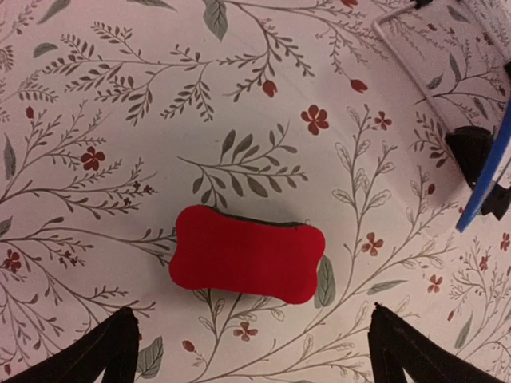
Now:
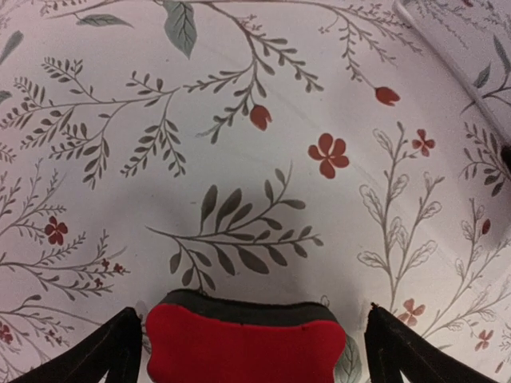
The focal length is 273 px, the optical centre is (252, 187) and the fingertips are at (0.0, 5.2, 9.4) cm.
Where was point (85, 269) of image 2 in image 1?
[116, 190]
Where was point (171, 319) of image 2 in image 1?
[197, 217]
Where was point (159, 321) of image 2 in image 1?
[188, 219]
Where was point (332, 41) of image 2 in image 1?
[323, 44]
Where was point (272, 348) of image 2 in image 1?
[273, 243]
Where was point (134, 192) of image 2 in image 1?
[170, 130]
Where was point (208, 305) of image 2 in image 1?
[223, 215]
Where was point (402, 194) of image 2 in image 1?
[365, 153]
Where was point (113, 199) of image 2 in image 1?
[152, 135]
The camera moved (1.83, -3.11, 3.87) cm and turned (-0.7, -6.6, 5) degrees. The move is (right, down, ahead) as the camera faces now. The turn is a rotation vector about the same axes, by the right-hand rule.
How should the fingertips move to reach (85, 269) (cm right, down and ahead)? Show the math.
Match in image 1: (116, 190)
Lens distortion: too large to triangulate
Estimated depth ≈ 10.3 cm
Right of the camera ≈ -7.5 cm
Down from the camera ≈ 3.7 cm
Offset = (right, down, depth) - fingertips = (-7.5, 3.7, 10.3) - (0.0, 5.2, 9.4) = (-7.5, -1.5, 0.9) cm
Would closing now pinch that exact spot? no
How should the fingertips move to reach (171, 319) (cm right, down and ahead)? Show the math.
Match in image 1: (197, 217)
Lens distortion: too large to triangulate
Estimated depth ≈ 8.2 cm
Right of the camera ≈ -2.7 cm
Down from the camera ≈ 4.4 cm
Offset = (right, down, depth) - fingertips = (-2.7, 4.4, 8.2) - (0.0, 5.2, 9.4) = (-2.7, -0.8, -1.2) cm
Would closing now pinch that exact spot? maybe
